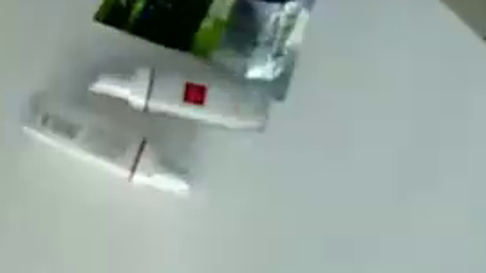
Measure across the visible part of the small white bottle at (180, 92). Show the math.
Actual size ≈ 11.7 cm
Edges: (100, 77), (269, 110)
Size in pixels = √((269 - 100)² + (110 - 77)²) = 172 px
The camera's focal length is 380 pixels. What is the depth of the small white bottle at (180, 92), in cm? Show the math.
Depth = focal length · actual size / size in pixels = 380 · 11.7 / 172 = 25.8 cm
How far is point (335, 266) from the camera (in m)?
0.286
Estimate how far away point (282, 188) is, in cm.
28.5
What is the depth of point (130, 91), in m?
0.242
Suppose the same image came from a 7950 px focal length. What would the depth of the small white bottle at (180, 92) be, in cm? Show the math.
Depth = focal length · actual size / size in pixels = 7950 · 11.7 / 172 = 540.8 cm
